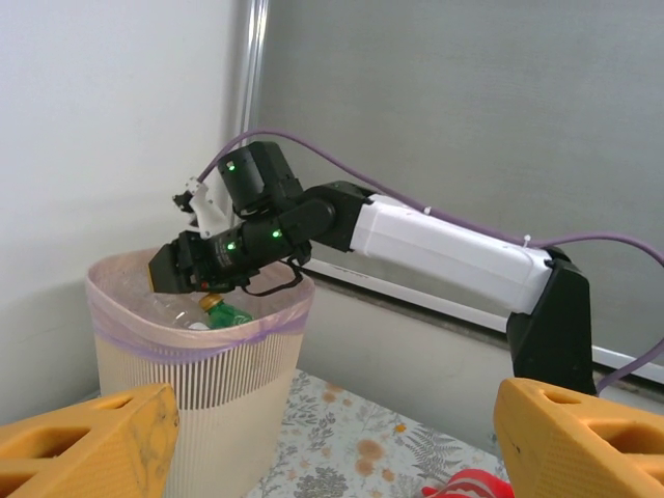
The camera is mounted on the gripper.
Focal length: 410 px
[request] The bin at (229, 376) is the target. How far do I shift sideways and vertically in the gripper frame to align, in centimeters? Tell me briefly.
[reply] Move the gripper 11.4 centimeters left and 25.0 centimeters down.
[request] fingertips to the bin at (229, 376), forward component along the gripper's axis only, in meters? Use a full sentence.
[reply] To be level with the bin at (229, 376), the gripper must still advance 0.278 meters.
